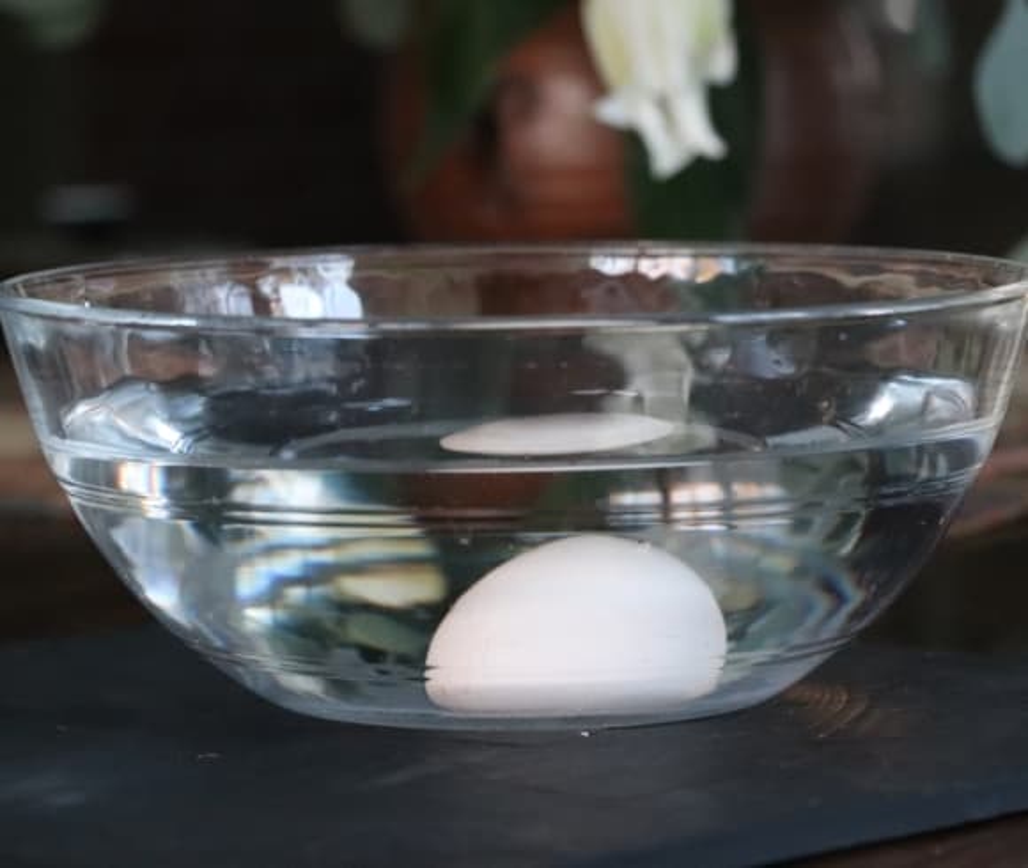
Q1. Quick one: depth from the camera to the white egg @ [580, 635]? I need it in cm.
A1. Roughly 69.3 cm

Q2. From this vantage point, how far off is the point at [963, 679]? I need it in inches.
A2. Roughly 30.4 in

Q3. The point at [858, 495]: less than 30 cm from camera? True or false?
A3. False

